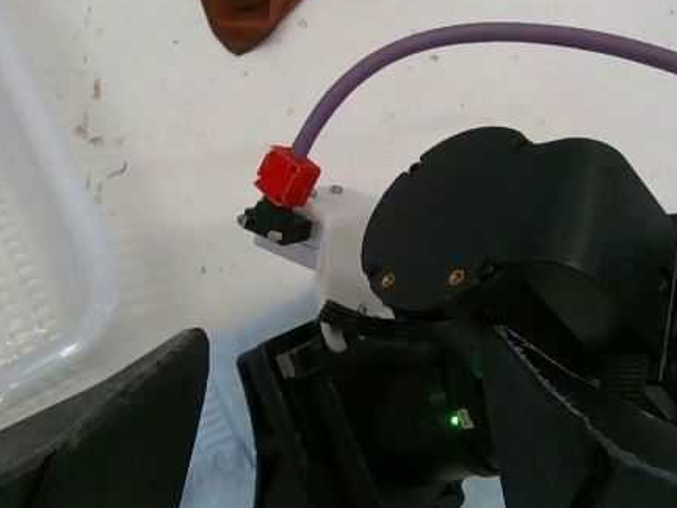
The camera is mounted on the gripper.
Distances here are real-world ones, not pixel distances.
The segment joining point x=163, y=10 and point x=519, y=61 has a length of 28.6 centimetres.
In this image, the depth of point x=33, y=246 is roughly 38.5 centimetres.
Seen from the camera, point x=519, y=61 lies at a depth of 49.3 centimetres.
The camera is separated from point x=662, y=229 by 15.4 centimetres.
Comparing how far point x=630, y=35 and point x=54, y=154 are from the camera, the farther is point x=630, y=35.
